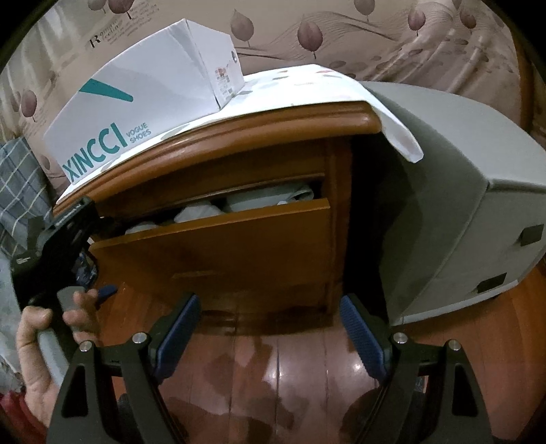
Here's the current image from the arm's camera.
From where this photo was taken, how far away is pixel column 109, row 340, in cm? Around 54.6 cm.
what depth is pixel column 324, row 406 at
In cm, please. Maybe 33.9 cm.
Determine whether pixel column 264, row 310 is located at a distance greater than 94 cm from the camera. no
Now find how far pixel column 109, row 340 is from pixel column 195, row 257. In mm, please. 691 mm
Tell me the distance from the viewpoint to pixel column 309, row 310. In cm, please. Approximately 50.3 cm.
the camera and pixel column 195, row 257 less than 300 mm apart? yes
